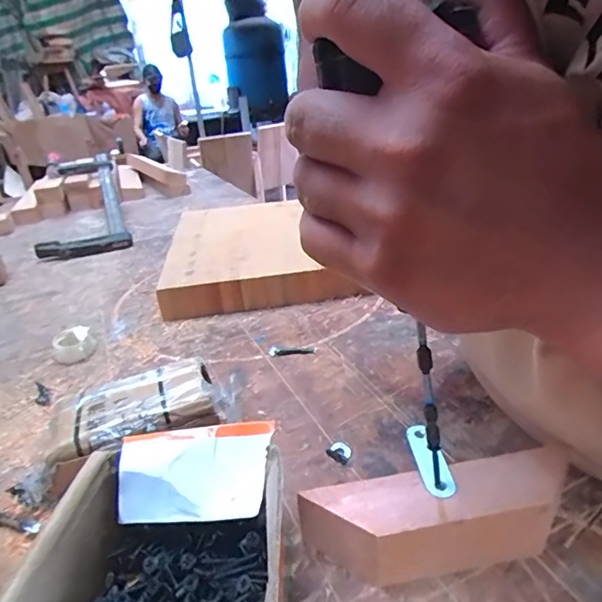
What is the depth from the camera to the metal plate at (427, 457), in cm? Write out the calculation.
Opposite edges: (415, 425), (445, 498)
Real size parallel to the image plane ≈ 4.6 cm
Size in pixels = sqrt((445 - 415)^2 + (498 - 425)^2) = 79 px
Focal length ≈ 470 px
Depth = focal length * real size / size in pixels = 470 * 4.6 / 79 = 27.4 cm
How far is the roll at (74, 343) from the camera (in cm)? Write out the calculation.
Opposite edges: (52, 345), (97, 345)
Real size parallel to the image plane ≈ 4.8 cm
Size in pixels = 97 - 52 = 45 px
Depth = focal length * real size / size in pixels = 470 * 4.8 / 45 = 50.1 cm
